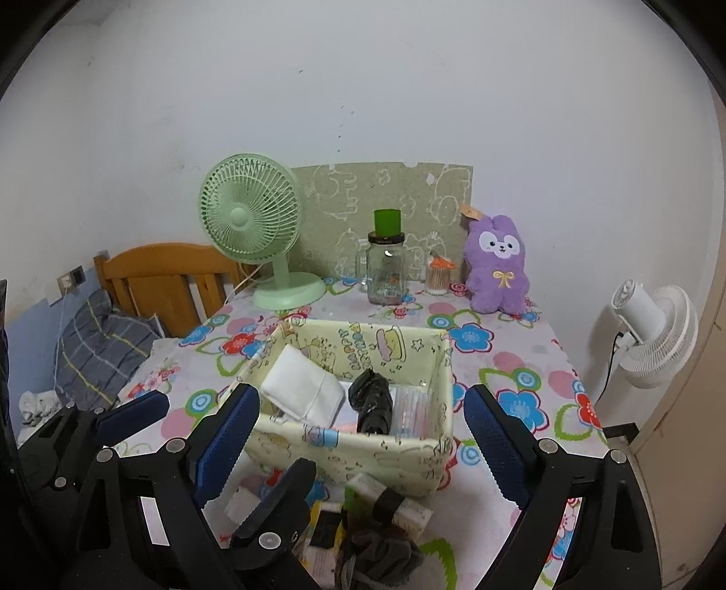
Report the depth value at pixel (439,401).
Answer:
That's 22.3 centimeters.
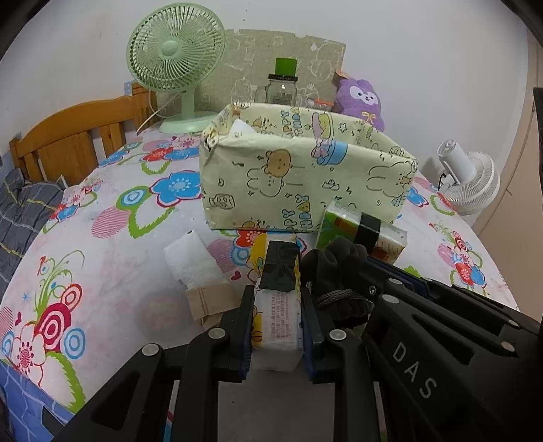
Report the depth value at pixel (239,146).
Answer:
That's 15.0 centimeters.
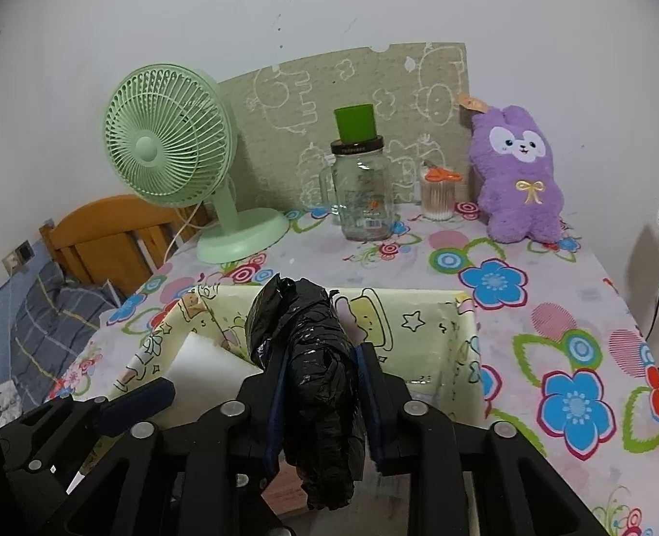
Report the depth value at pixel (395,76).
Answer:
That's 40.0 centimeters.
